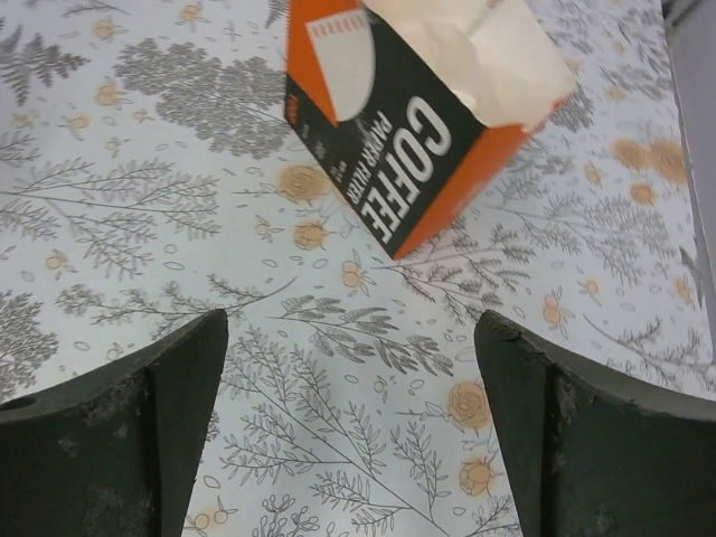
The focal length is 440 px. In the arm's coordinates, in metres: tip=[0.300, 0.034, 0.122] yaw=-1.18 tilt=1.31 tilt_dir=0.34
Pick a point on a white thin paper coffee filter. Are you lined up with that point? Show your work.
White thin paper coffee filter: pixel (493, 55)
Spot straight below the gripper: (315, 379)
Gap right in the image ~ 0.072 m
Gap up in the image ~ 0.140 m
Image right, in the arm's axes = (cos(yaw), sin(yaw)) = (cos(-1.18), sin(-1.18)) = (0.381, -0.925)
Image up, in the arm's axes = (-sin(yaw), cos(yaw)) = (0.925, 0.381)
Move = gap right * image right + gap up * image up = 0.072 * (0.381, -0.925) + 0.140 * (0.925, 0.381) = (0.157, -0.013) m
Goal = tip + move = (0.300, 0.034) + (0.157, -0.013) = (0.457, 0.021) m
Distance to move = sqrt(0.157**2 + (-0.013)**2) = 0.158 m
Lined up (within 0.02 m)? 0.158 >= 0.02, so no
